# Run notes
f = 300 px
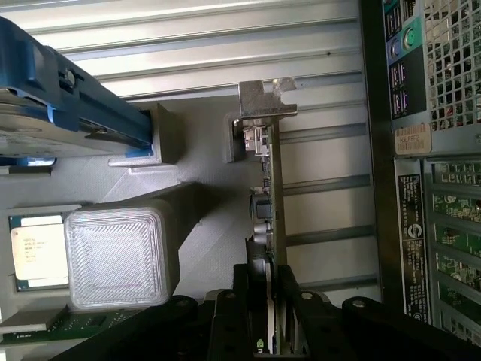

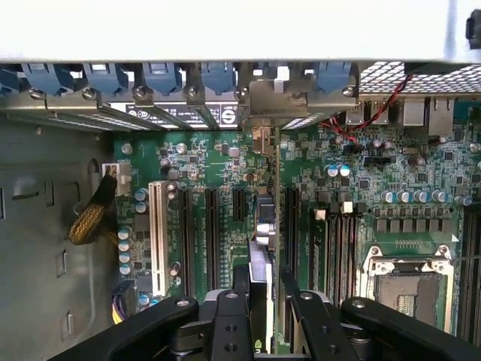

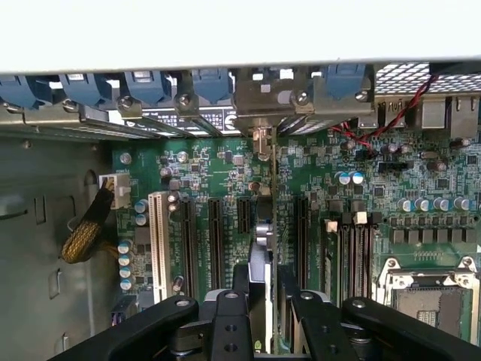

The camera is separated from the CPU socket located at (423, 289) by 216 millimeters.
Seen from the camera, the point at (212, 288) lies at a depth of 220 millimeters.
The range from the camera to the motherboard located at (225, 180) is 214 millimeters.
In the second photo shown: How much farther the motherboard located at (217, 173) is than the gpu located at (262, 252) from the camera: 80 millimeters.
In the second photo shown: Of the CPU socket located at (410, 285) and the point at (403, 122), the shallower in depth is the point at (403, 122).
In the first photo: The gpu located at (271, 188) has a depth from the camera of 145 millimeters.
